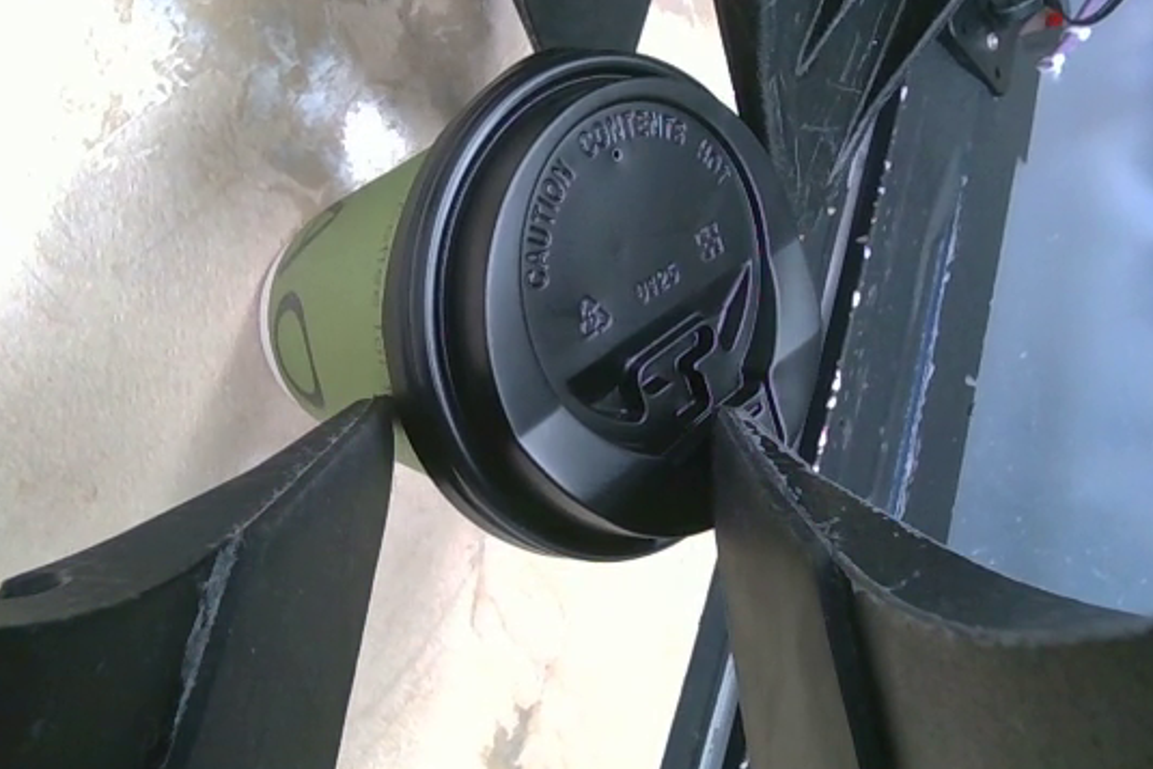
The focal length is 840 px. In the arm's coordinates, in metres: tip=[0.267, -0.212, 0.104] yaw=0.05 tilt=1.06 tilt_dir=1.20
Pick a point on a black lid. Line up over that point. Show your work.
Black lid: pixel (602, 285)
Where the gripper would land: (547, 425)
Gap right in the image ≈ -0.002 m
Gap up in the image ≈ 0.023 m
Image right, in the arm's axes = (cos(yaw), sin(yaw)) = (cos(0.05), sin(0.05)) = (0.999, 0.050)
Image up, in the arm's axes = (-sin(yaw), cos(yaw)) = (-0.050, 0.999)
Move = gap right · image right + gap up · image up = -0.002 · (0.999, 0.050) + 0.023 · (-0.050, 0.999) = (-0.003, 0.023) m
New position = tip + move = (0.267, -0.212) + (-0.003, 0.023) = (0.264, -0.189) m
Length of the move = √((-0.003)² + 0.023²) = 0.023 m
Lined up already (within 0.02 m)? 0.023 ≥ 0.02, so no
